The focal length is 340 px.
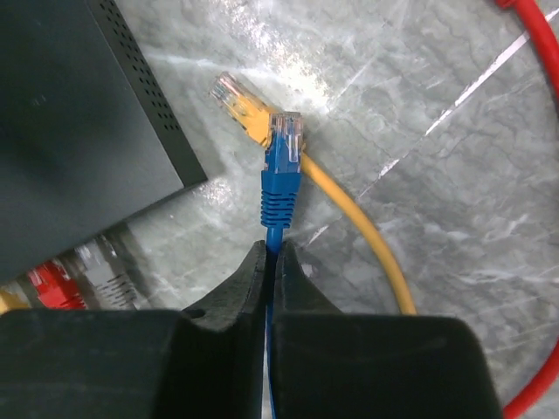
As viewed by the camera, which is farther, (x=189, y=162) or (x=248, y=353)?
(x=189, y=162)

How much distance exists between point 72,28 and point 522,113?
169 millimetres

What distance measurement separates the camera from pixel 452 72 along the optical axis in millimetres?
132

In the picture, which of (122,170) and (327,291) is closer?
(122,170)

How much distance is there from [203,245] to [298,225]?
0.04m

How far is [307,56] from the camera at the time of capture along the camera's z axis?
0.14m

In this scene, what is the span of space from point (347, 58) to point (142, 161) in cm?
8.8

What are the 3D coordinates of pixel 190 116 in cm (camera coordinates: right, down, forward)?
(-4.1, -3.9, 14.7)

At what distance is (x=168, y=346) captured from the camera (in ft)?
0.11

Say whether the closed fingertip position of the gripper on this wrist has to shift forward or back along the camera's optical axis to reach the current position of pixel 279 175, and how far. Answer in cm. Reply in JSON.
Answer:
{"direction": "back", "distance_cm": 2.4}

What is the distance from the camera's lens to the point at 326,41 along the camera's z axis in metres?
0.14

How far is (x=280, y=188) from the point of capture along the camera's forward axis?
0.13 m

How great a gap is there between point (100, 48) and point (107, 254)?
8.3cm

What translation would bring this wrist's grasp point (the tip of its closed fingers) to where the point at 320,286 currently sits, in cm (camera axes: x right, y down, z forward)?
(2.1, 1.7, 0.7)

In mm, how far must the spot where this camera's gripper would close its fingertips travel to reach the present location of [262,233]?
10

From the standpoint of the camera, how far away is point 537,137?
13.3 cm

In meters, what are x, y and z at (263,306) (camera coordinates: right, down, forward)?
(-0.005, 0.023, 0.081)

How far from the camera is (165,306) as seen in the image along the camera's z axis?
0.17 m

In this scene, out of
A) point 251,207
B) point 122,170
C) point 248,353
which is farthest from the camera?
point 251,207

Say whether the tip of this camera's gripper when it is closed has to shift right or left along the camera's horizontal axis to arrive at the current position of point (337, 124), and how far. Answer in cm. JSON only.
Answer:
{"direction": "right", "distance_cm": 2.6}

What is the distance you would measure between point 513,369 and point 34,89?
22.9 cm

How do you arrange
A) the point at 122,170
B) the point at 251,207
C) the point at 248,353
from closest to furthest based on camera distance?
1. the point at 248,353
2. the point at 122,170
3. the point at 251,207

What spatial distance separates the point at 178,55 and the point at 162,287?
10.6cm

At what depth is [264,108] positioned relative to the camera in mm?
132

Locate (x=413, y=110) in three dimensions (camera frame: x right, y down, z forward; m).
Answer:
(0.051, -0.039, 0.136)

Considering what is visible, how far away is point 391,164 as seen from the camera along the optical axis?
0.14m

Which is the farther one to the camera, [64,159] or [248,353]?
[64,159]
